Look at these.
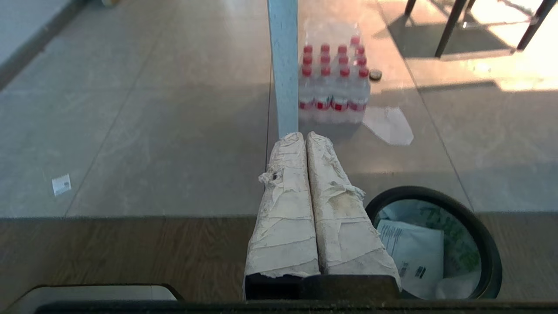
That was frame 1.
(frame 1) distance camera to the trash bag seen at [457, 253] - 53.2 cm
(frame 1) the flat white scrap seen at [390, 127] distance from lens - 104.5 cm
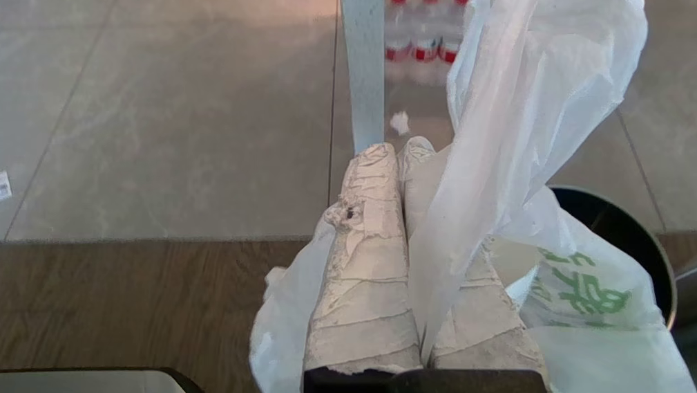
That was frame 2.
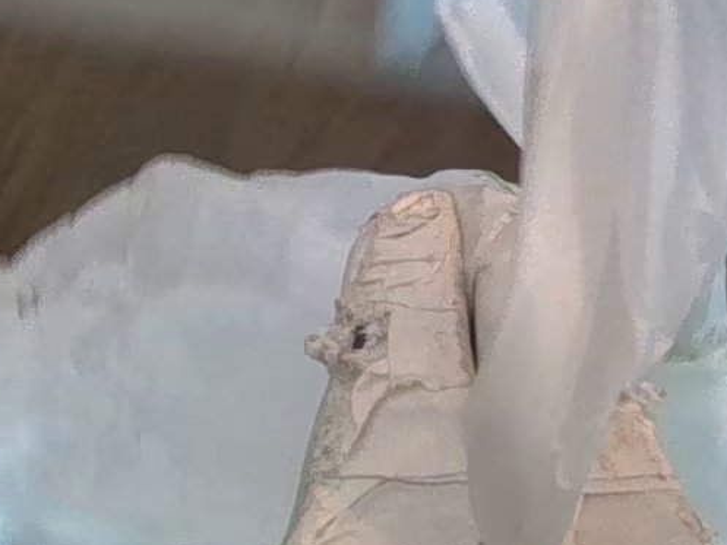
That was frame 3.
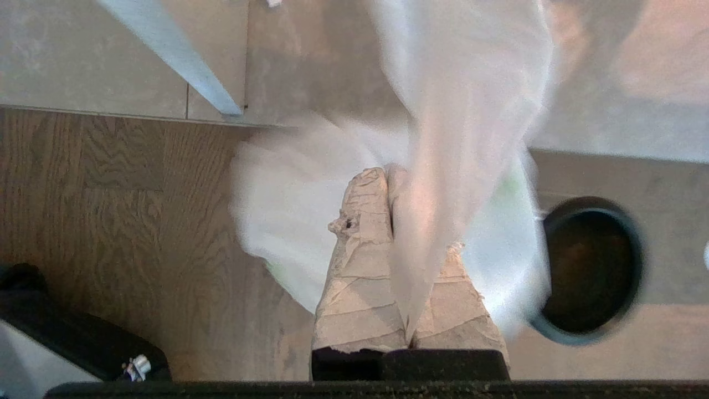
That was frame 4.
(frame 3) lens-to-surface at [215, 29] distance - 76.0 cm
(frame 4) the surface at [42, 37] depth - 60.3 cm
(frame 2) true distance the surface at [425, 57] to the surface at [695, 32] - 72.1 cm
